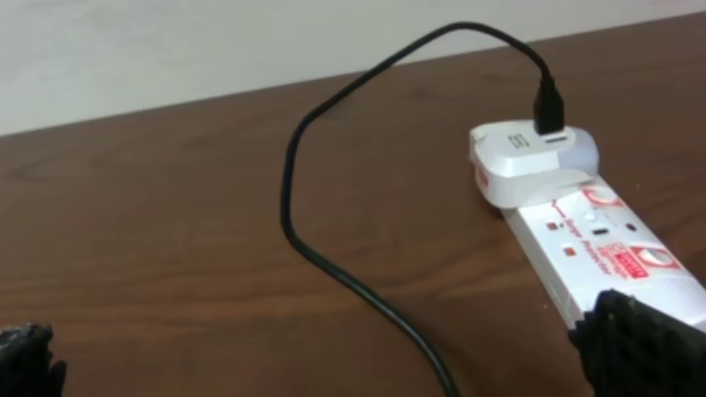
relative depth the point at <44, 40> wrt the white adapter at <520, 156> (cm): 21.2
camera-to-point at <353, 319> distance (cm): 32.1
viewer distance to the point at <158, 53> (cm): 57.2
farther object (the point at <580, 45> | the point at <685, 100>): point at <580, 45>
deeper of the point at <666, 30> and the point at <200, 294>: point at <666, 30>
